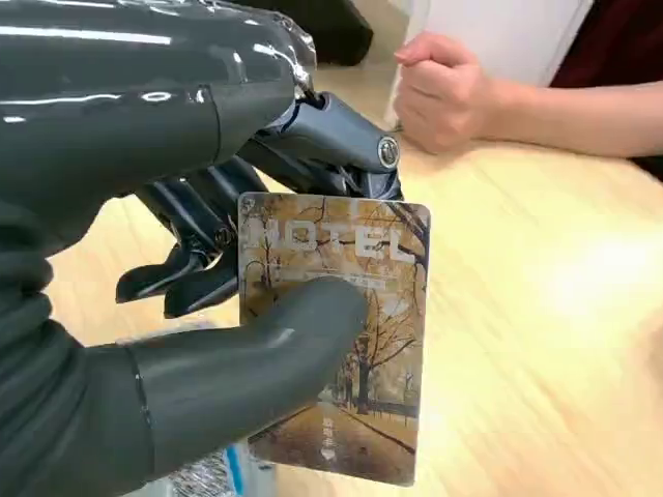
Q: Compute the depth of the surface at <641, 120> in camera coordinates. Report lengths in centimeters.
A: 40.5 cm.
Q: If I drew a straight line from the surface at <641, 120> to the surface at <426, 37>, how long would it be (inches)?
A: 9.3 in.
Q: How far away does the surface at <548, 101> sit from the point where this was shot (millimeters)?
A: 390 mm.
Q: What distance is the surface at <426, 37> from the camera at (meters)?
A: 0.341 m.
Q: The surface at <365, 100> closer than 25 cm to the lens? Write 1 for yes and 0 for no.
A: 0
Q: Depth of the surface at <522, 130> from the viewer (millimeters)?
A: 403 mm.
